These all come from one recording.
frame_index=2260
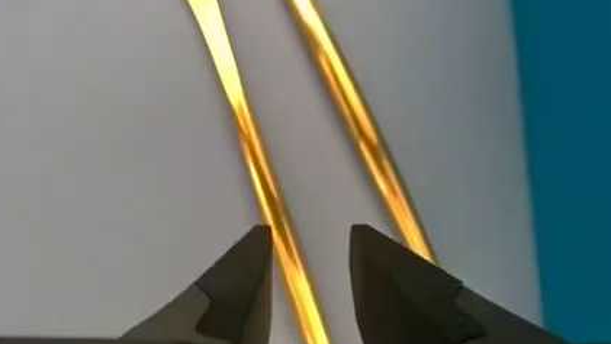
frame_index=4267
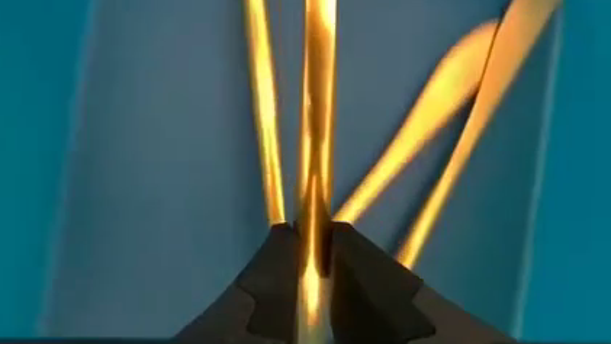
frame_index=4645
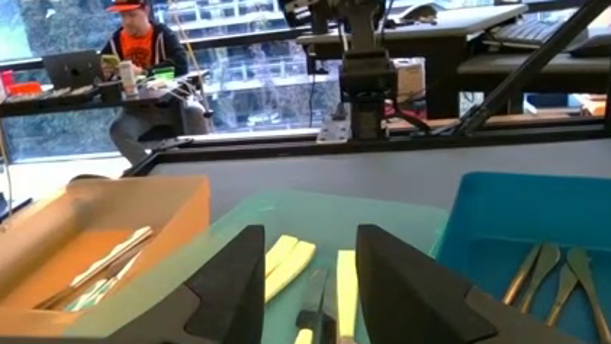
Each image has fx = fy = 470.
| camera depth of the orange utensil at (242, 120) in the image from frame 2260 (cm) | 13.5 |
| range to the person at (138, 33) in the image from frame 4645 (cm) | 234.3 |
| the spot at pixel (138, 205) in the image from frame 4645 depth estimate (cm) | 54.9 |
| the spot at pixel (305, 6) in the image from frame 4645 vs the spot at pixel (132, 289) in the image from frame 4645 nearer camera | spot at pixel (132, 289) in the image from frame 4645 |
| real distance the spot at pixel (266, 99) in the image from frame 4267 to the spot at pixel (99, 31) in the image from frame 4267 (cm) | 5.9 |
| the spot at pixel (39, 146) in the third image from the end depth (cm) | 12.2 |
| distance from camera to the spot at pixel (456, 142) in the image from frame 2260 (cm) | 15.5 |
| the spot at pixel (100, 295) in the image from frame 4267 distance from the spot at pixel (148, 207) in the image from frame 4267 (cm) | 3.3 |
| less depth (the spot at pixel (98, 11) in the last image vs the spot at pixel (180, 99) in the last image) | spot at pixel (180, 99) in the last image |
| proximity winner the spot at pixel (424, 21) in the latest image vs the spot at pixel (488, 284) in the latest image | spot at pixel (488, 284) in the latest image |
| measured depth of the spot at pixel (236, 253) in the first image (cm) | 8.7 |
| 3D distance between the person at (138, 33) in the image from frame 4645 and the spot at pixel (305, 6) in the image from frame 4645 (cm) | 201.6 |
